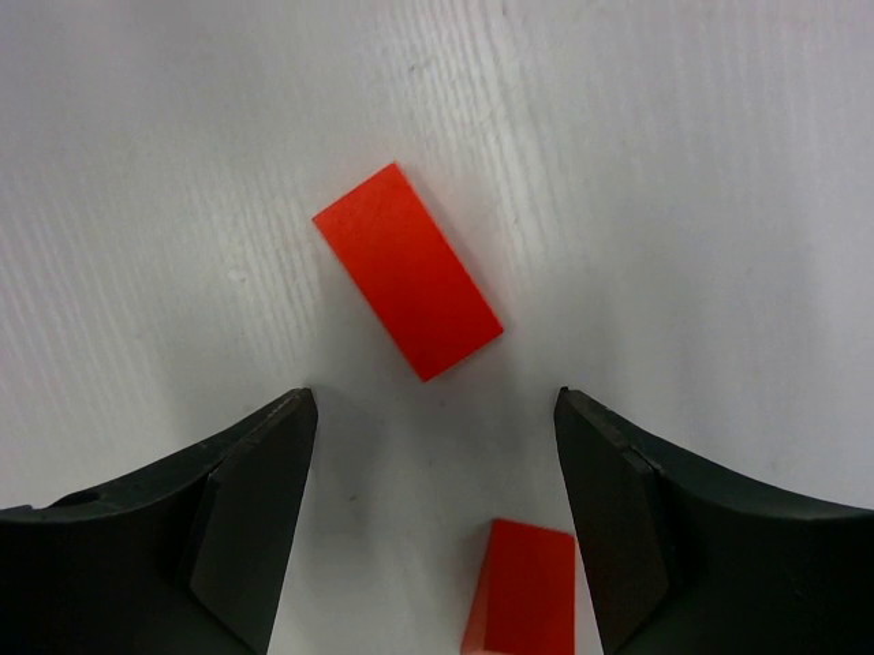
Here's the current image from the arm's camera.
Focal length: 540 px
true length of the red block located at (380, 231) (cm):
5
